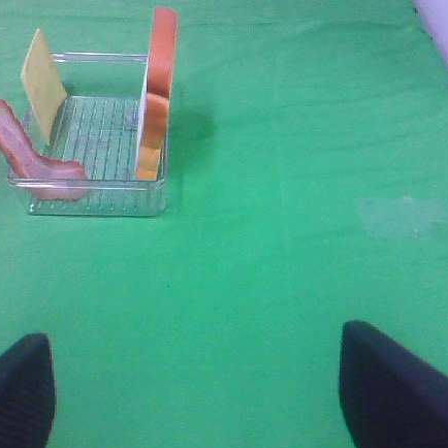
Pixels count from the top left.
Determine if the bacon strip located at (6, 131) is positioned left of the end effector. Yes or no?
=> yes
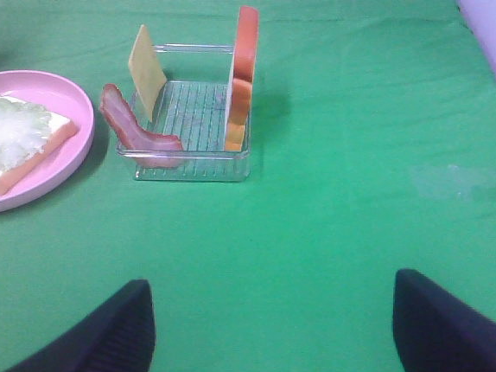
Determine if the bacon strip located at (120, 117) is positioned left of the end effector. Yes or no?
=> yes
